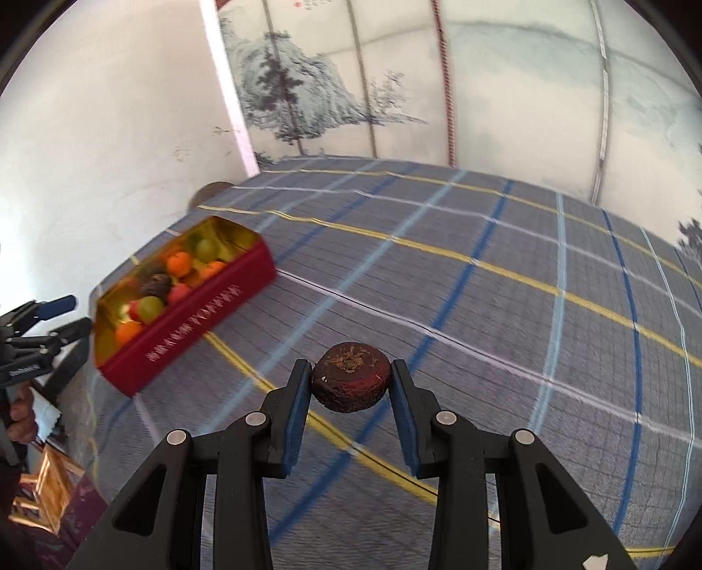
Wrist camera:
**Question:** Tell me the distance between the camera and the dark brown wrinkled fruit seen at column 352, row 376.
A. 65 millimeters
B. 159 millimeters
C. 41 millimeters
D. 101 millimeters
**Answer:** D

**Question:** Find the true width of the dark brown wrinkled fruit seen at column 352, row 376.
A. 31 millimeters
B. 15 millimeters
**Answer:** A

